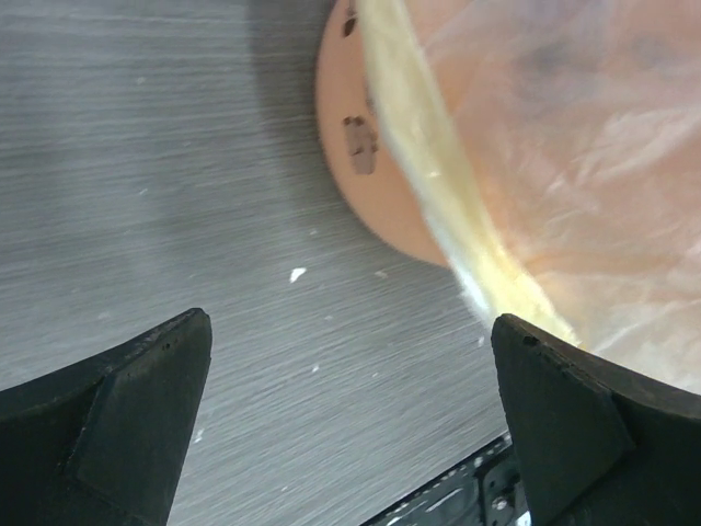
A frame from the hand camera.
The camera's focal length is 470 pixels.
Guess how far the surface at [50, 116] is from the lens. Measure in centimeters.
Close to 21.0 cm.
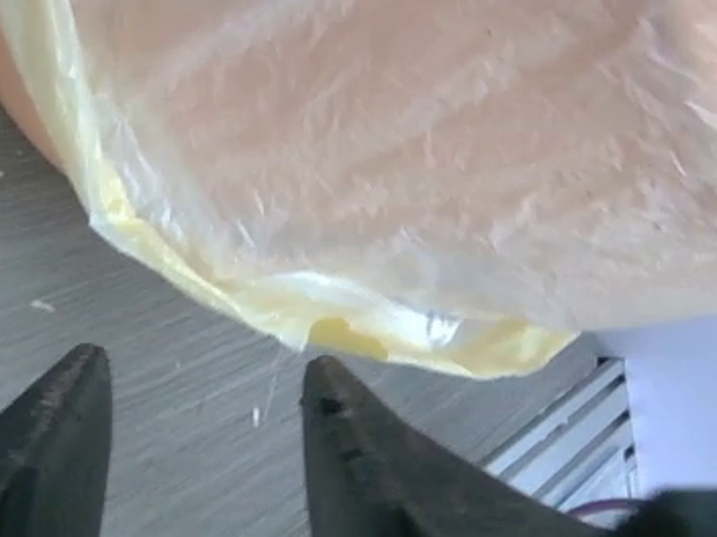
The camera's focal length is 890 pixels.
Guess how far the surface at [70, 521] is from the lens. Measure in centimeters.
Close to 10.2 cm.
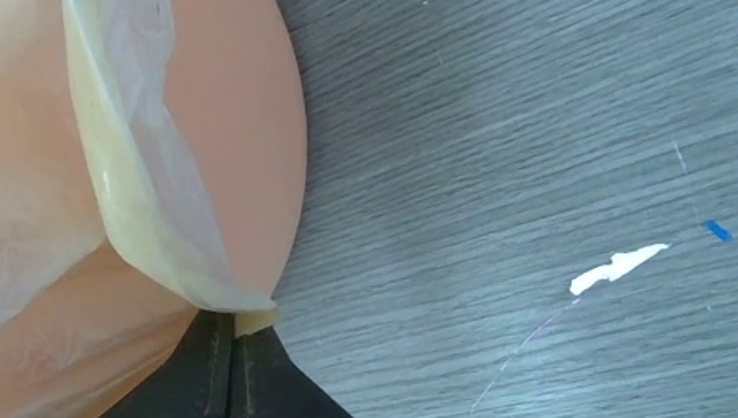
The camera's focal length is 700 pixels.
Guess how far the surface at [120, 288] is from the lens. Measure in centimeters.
Close to 19.1 cm.
